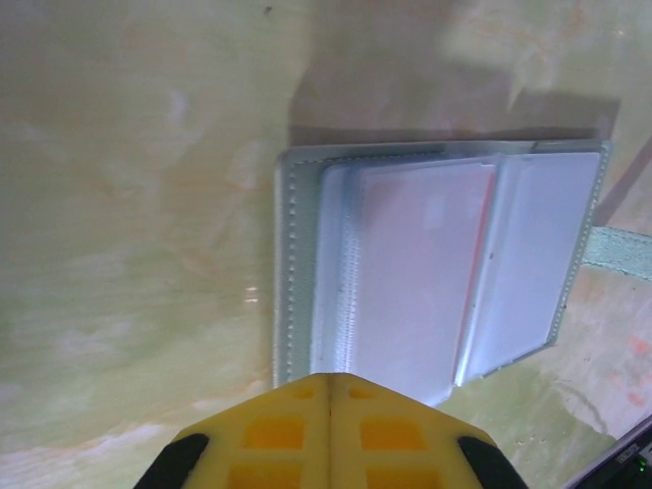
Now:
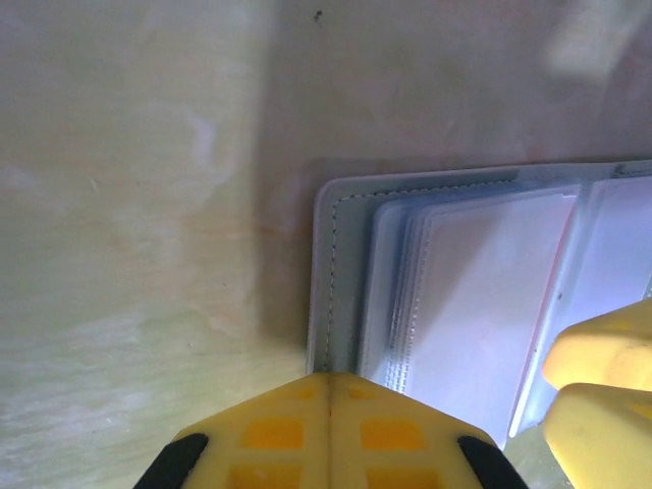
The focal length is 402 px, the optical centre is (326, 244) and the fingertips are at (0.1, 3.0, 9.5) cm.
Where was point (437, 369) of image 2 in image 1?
[382, 312]
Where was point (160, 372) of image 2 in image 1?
[142, 304]
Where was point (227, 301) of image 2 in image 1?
[199, 245]
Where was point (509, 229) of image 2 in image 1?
[436, 192]
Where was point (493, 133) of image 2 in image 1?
[421, 112]
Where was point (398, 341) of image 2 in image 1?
[347, 284]
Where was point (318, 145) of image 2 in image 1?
[273, 116]
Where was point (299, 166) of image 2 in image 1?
[258, 134]
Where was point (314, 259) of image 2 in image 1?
[272, 211]
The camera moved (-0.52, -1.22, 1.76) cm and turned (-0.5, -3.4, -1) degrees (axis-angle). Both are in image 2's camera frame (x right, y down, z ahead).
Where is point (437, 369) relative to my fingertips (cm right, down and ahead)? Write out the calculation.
Same point in image 1: (382, 312)
Lens distortion: small
Corrected for the turn = (382, 312) rotated by (0.5, 3.4, 1) degrees = (405, 310)
Disparity in y = 310 - 369 = -59 px
Pixels from centre = 310 - 244 = 66 px
Depth = (focal length * move down - pixels from centre * move ahead) / disparity = (402 * (-1.22) - 66 * 1.76) / (-59) = (-490.44 - 116.16) / (-59) = -606.6 / (-59) = 10.3 cm
Right of the camera = (x - centre x) * depth / focal length = (437 - 326) * 10.3 / 402 = 2.8 cm
Down from the camera = (y - centre y) * depth / focal length = (369 - 244) * 10.3 / 402 = 3.2 cm
From the fingertips = (right, down, depth) - fingertips = (2.8, 3.2, 10.3) - (0.1, 3.0, 9.5) = (2.7, 0.2, 0.8) cm
Between the fingers? maybe
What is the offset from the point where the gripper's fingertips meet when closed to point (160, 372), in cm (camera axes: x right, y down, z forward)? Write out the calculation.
Same point in image 1: (142, 304)
Lens distortion: small
Corrected for the turn = (142, 304) rotated by (0.5, 3.4, 1) degrees = (169, 296)
Disparity in y = 296 - 372 = -76 px
Pixels from centre = 296 - 244 = 52 px
Depth = (focal length * move down - pixels from centre * move ahead) / disparity = (402 * (-1.22) - 52 * 1.76) / (-76) = (-490.44 - 91.52) / (-76) = -581.96 / (-76) = 7.7 cm
Right of the camera = (x - centre x) * depth / focal length = (160 - 326) * 7.7 / 402 = -3.2 cm
Down from the camera = (y - centre y) * depth / focal length = (372 - 244) * 7.7 / 402 = 2.5 cm
From the fingertips = (right, down, depth) - fingertips = (-3.2, 2.5, 7.7) - (0.1, 3.0, 9.5) = (-3.3, -0.5, -1.8) cm
Between the fingers? maybe
